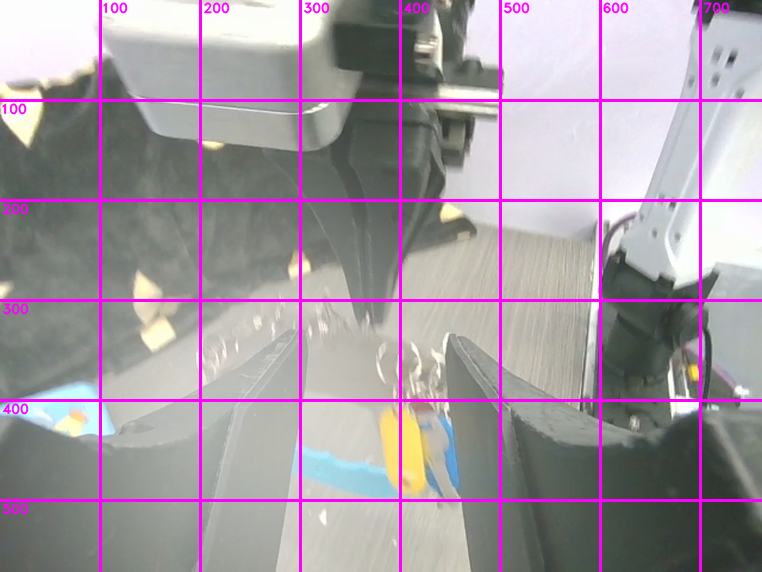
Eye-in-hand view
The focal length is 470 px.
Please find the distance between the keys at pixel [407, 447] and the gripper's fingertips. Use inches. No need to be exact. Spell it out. four inches
